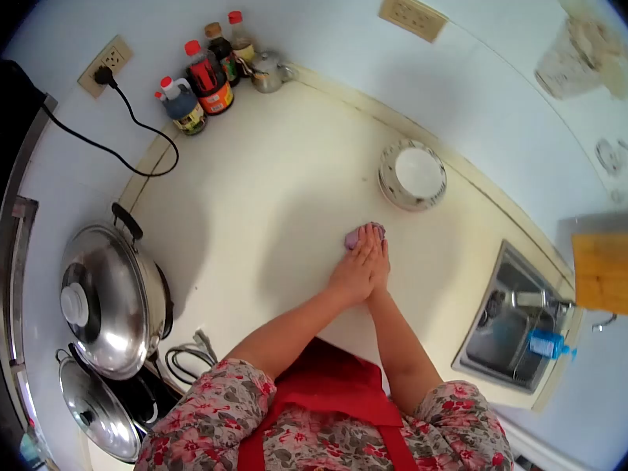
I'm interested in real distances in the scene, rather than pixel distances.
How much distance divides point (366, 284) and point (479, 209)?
17.95 inches

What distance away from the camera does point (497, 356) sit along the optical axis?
711 millimetres

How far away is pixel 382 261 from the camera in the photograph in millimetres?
533

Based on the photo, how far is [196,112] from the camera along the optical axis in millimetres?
500

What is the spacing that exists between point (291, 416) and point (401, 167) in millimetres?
514

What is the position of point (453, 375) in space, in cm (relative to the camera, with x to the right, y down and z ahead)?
(39.8, 40.6, 52.5)

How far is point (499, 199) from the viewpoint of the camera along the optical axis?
59.2cm

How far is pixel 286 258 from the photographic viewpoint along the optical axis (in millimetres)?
583

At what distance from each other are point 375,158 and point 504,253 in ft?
1.655

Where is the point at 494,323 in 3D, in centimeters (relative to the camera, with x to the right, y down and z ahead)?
(74.3, 36.4, 74.5)

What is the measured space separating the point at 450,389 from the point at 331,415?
155mm

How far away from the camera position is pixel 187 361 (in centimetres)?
50.9

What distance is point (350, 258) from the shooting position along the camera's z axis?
52.2cm

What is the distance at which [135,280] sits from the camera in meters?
0.338

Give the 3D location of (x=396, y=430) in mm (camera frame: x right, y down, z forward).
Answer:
(93, 227, 200)

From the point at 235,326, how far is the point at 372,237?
0.392 meters

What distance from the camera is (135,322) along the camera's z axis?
1.084 feet

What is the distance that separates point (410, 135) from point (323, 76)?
306 mm
